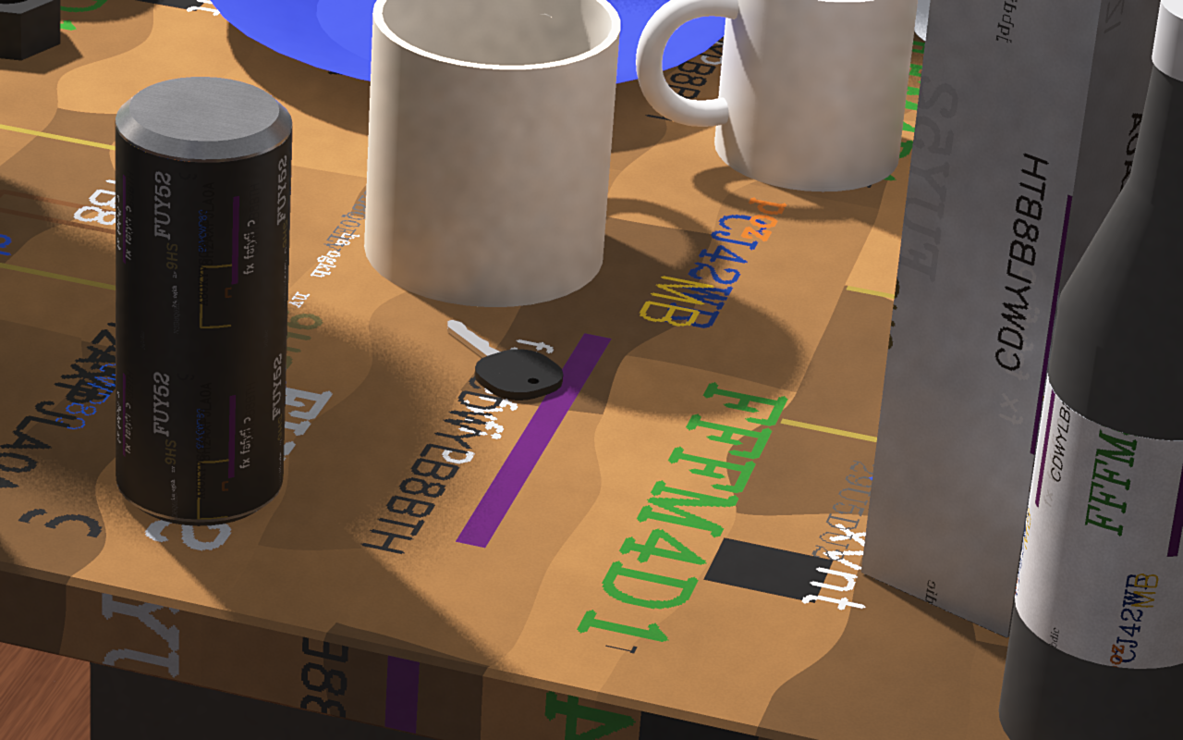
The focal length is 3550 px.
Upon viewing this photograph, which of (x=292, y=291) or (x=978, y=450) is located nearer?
(x=978, y=450)

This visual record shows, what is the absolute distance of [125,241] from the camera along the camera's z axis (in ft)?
3.520

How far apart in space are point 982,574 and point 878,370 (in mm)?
160

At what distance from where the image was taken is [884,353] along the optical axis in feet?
4.069

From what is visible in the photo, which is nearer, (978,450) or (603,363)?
(978,450)

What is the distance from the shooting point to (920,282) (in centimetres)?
105.8

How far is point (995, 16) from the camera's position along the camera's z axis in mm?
1006

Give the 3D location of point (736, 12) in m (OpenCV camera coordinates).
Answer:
(0.054, -0.134, 1.334)

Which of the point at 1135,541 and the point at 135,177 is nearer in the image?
the point at 1135,541

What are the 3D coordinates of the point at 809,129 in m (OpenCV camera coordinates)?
(0.082, -0.090, 1.336)

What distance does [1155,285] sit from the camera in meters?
0.955

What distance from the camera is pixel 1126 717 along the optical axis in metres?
1.014

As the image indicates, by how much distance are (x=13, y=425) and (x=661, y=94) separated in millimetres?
308

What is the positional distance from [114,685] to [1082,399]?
1403 mm

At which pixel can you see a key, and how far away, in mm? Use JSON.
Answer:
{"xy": [510, 368], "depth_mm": 1207}

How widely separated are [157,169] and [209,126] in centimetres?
2.1

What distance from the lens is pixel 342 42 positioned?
56.26 inches

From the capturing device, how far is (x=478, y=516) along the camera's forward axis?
3.705ft
